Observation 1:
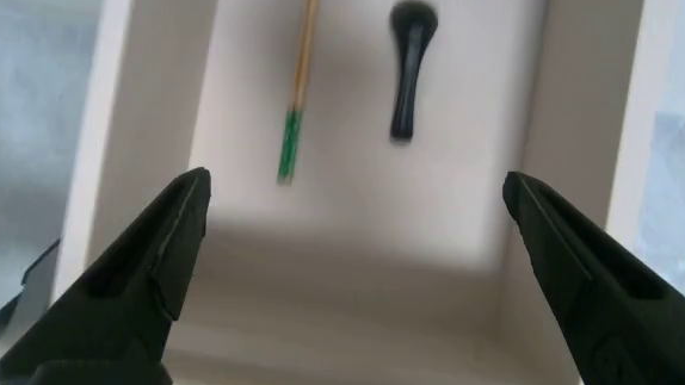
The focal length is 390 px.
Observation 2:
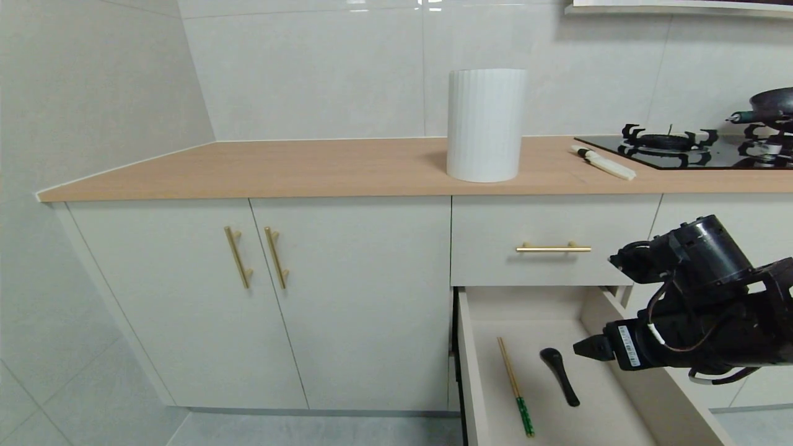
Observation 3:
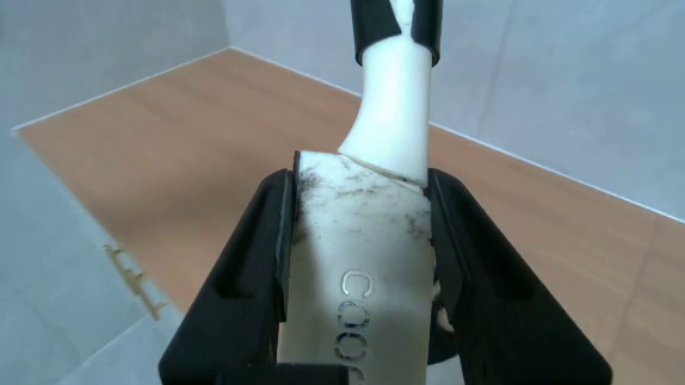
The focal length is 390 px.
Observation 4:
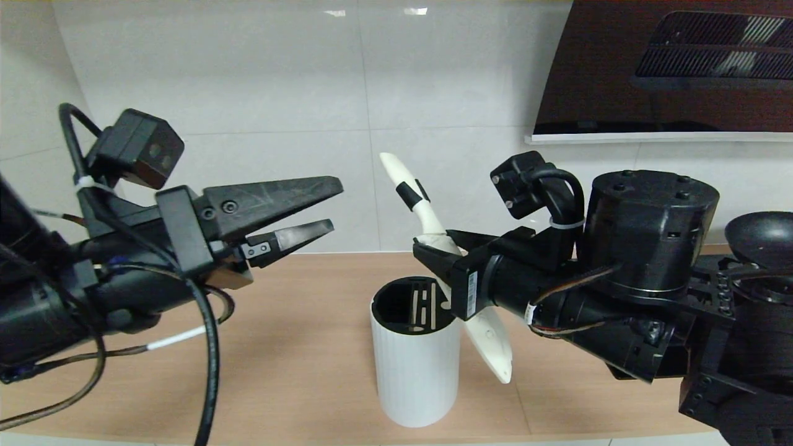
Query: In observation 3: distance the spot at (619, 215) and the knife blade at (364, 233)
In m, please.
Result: 0.680
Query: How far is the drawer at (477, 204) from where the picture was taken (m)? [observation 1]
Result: 0.403
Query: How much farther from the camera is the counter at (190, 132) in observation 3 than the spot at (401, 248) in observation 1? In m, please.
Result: 0.415
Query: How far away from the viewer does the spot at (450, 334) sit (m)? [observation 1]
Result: 0.397
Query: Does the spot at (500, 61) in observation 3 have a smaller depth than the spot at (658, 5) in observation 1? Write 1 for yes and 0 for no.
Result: 0
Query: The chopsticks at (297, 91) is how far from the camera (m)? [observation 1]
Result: 0.391
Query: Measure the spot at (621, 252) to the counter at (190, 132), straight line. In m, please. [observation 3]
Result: 0.793
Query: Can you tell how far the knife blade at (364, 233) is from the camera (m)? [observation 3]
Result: 0.114
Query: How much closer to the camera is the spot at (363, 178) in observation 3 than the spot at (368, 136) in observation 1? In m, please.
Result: 0.280
